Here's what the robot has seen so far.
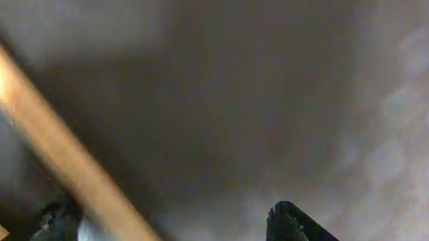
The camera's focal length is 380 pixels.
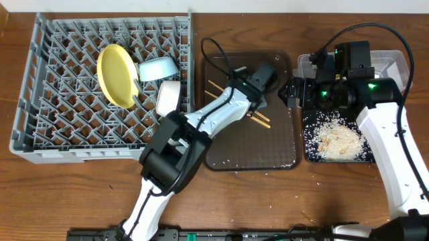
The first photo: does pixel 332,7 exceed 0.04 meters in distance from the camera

yes

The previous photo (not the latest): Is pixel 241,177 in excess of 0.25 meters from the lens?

no

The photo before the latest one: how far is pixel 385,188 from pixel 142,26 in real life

around 0.090 meters

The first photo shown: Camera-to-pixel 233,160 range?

around 0.110 meters

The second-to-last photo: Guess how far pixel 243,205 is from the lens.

around 0.113 meters

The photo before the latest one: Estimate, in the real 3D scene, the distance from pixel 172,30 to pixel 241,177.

around 0.046 meters

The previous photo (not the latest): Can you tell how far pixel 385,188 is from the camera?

around 0.128 meters

